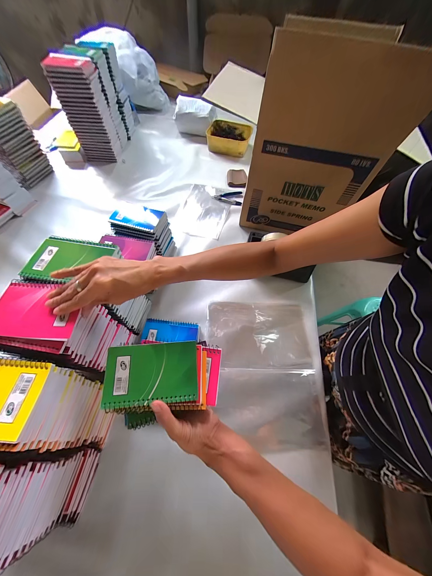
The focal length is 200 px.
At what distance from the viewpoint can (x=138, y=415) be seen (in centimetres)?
28.4

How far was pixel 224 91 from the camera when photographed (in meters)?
0.551

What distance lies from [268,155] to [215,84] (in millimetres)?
226

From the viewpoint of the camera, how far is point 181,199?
756mm

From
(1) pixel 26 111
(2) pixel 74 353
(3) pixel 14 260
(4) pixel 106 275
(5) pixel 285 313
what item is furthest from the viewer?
(1) pixel 26 111

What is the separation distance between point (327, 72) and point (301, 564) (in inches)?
29.30

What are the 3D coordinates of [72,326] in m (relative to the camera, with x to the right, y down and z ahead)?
(-0.195, 0.052, 0.271)

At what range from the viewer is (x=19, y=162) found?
71.9 centimetres

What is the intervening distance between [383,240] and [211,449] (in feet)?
1.163

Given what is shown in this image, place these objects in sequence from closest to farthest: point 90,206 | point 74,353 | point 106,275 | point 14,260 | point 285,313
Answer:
1. point 106,275
2. point 74,353
3. point 285,313
4. point 14,260
5. point 90,206

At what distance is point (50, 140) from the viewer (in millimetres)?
959

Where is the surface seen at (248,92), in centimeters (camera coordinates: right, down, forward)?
(10.1, -60.0, 61.1)

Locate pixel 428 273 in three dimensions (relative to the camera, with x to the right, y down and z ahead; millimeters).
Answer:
(204, -14, 191)

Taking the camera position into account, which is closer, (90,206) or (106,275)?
(106,275)

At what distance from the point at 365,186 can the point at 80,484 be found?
87.9 cm

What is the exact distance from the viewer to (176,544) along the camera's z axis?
0.349 meters

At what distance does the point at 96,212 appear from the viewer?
726 mm

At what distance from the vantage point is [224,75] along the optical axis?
1.718 feet

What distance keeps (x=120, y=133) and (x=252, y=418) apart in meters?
1.216

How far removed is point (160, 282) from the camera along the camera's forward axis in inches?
11.72

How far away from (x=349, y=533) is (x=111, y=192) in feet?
3.491

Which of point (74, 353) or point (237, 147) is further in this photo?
point (237, 147)

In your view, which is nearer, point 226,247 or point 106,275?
point 106,275
